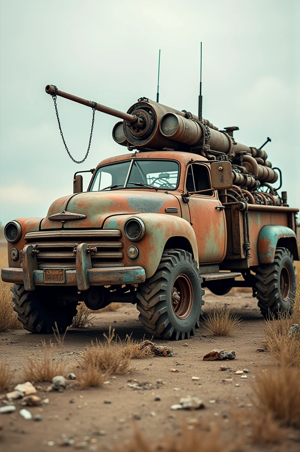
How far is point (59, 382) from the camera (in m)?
4.469
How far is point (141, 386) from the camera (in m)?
4.680
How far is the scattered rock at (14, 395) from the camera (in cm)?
420.7
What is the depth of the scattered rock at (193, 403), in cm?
391.6
